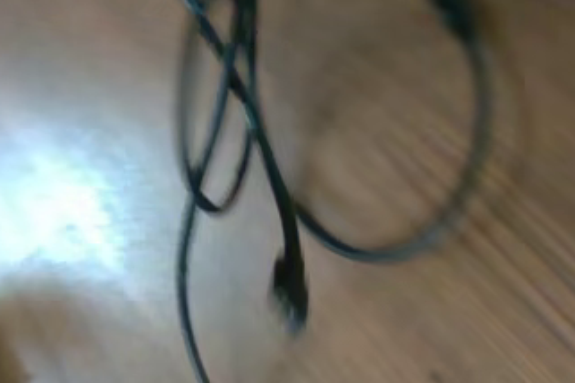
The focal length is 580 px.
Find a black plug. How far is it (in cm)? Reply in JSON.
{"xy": [289, 281], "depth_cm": 33.2}
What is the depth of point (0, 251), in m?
0.449
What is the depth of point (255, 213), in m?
0.348
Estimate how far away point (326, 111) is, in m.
0.336
